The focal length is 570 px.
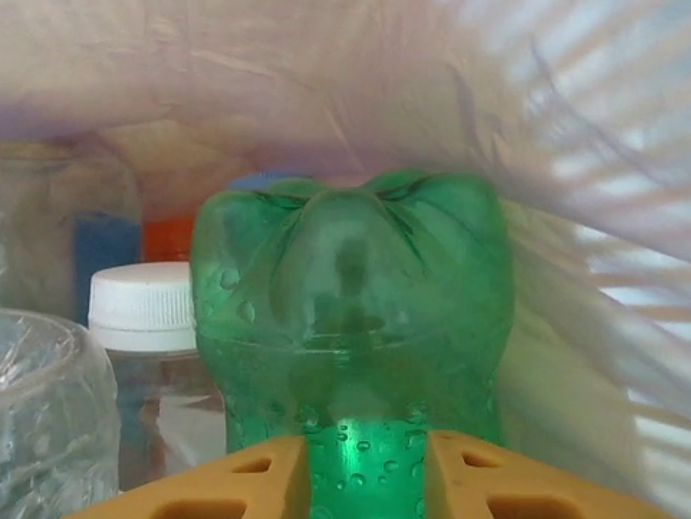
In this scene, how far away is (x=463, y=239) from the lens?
105mm

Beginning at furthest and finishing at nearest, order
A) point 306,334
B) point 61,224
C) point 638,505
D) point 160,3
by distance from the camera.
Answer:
point 61,224 → point 160,3 → point 306,334 → point 638,505

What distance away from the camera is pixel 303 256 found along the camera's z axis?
0.099 metres

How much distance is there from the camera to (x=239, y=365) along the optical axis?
0.103m

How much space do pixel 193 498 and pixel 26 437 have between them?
0.048 m

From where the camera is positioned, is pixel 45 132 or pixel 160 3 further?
pixel 45 132

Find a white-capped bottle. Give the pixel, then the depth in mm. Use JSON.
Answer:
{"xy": [144, 329], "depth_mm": 132}

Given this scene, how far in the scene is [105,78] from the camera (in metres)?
0.146

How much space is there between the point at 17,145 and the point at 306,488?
125 millimetres

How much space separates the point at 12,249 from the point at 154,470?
0.220 ft

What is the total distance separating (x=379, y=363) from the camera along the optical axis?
0.097 metres

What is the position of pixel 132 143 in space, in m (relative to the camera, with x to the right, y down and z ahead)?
(-0.064, -0.035, 0.172)

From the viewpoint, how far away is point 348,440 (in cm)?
9.6

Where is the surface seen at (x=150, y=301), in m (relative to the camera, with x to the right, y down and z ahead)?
(-0.045, 0.010, 0.133)

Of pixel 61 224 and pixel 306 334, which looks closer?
pixel 306 334

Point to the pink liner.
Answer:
[591, 128]

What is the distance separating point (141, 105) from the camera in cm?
15.7

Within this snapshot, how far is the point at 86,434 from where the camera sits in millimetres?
113
